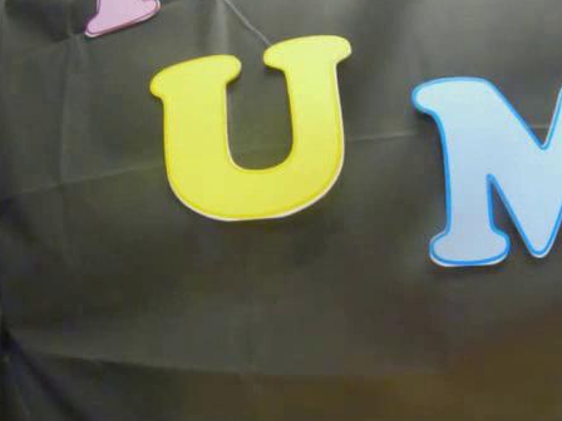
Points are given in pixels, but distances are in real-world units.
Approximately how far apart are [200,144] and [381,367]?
52.8 cm

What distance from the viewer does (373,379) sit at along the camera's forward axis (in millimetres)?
600

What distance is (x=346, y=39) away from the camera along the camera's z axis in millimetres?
659

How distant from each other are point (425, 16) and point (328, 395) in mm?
782

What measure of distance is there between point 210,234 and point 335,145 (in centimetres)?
26.6

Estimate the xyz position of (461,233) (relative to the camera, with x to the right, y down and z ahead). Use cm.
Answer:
(28.0, 3.2, 58.0)

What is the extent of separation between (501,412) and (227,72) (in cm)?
85.4

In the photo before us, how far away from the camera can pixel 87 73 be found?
2.456 ft

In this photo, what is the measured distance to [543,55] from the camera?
55.5 centimetres

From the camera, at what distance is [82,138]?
730mm

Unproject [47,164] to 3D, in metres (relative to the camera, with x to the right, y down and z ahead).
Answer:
(-0.483, -0.128, 0.737)

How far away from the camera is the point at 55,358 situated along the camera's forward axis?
690 mm

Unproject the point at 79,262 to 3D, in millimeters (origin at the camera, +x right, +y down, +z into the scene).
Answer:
(-389, 103, 700)

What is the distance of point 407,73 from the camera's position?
0.626 meters

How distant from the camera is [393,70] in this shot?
2.079 ft

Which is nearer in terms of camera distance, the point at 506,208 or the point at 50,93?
the point at 506,208

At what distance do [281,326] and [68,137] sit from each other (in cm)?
60.1

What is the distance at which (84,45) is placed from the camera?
0.761 meters

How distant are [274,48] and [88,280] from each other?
59.8 cm
